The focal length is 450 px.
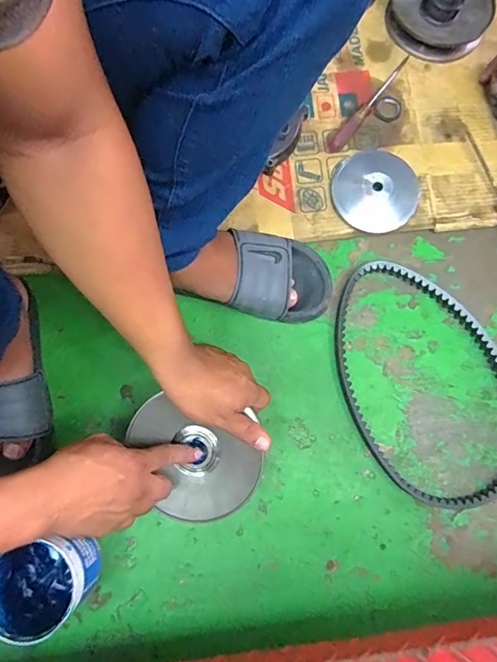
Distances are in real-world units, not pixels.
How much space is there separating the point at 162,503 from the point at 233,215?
38.8 cm

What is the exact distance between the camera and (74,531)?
40.7cm

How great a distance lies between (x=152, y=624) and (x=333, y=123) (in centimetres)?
70.8

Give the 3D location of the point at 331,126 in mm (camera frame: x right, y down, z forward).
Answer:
(121, -296, 650)

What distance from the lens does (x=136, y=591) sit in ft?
1.813

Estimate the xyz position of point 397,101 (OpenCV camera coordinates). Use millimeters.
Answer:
(217, -334, 653)

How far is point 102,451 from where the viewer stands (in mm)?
428

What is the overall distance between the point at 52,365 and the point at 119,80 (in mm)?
400

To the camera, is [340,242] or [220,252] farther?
[340,242]

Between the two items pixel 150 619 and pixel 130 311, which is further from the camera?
pixel 150 619

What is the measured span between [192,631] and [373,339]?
1.416 ft

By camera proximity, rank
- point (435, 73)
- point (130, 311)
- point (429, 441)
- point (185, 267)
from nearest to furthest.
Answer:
point (130, 311)
point (185, 267)
point (429, 441)
point (435, 73)

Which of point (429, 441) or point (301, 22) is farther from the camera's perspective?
point (429, 441)

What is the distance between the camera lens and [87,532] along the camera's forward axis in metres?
0.414

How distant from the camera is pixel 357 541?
56.6cm

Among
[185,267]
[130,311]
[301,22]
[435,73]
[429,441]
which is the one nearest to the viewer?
[301,22]

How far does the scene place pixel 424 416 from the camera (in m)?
0.596

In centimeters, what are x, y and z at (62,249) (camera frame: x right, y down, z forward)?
(-14.5, -6.3, 34.8)

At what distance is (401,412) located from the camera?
0.596 meters

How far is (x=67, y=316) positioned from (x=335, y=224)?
392mm

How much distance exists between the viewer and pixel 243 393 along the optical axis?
468 mm

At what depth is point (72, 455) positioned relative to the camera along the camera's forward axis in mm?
416
